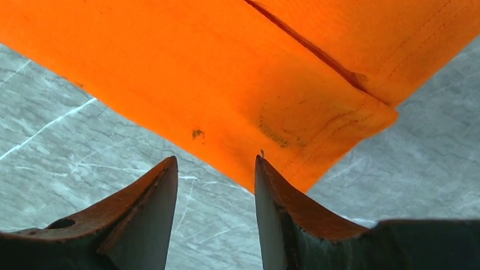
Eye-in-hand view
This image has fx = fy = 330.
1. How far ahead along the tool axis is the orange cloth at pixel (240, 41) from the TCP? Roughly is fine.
6 cm.
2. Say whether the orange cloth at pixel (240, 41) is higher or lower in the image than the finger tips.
Higher.
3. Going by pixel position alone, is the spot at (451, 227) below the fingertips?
Yes.
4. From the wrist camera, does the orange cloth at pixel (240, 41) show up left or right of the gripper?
Right.
